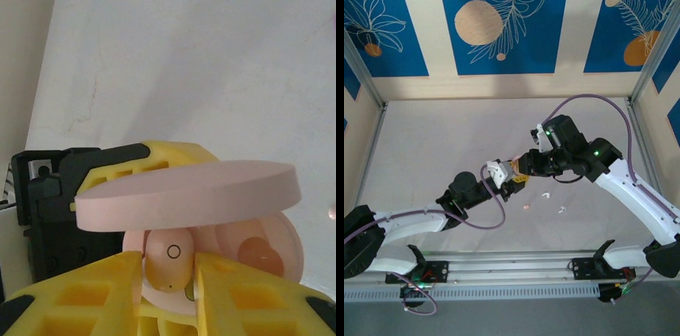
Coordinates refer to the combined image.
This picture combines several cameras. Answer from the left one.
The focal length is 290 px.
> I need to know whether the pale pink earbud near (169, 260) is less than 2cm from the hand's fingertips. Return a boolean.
true
